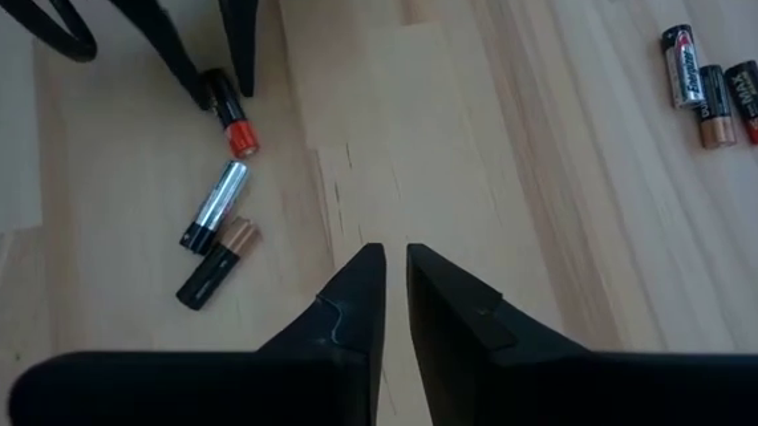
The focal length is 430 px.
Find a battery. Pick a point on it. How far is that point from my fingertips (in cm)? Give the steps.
Where the fingertips would meet: pixel (391, 263), depth ≈ 10.9 cm
Battery: pixel (679, 39), depth ≈ 25.3 cm
Ahead = object depth − fingertip depth = 25.3 − 10.9 = 14.4 cm
Right of the fingertips ≈ 18.5 cm
Down from the fingertips ≈ -10.8 cm
Straight-line distance = √(ahead² + right² + down²) = √(14.4² + 18.5² + (-10.8)²) = 25.8 cm
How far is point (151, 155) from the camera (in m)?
0.23
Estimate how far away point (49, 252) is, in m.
0.21
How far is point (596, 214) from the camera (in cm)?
23.7
